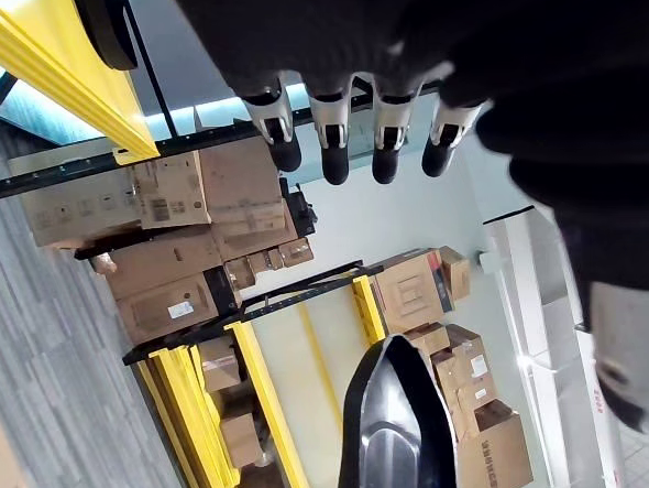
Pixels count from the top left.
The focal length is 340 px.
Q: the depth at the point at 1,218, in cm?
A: 125.1 centimeters
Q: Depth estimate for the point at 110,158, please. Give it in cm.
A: 78.8 centimeters
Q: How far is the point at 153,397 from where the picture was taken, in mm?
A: 1754 millimeters
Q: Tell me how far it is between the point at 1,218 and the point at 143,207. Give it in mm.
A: 441 millimeters
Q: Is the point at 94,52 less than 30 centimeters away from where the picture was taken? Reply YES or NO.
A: NO
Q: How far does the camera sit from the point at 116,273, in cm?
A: 173.9 centimeters
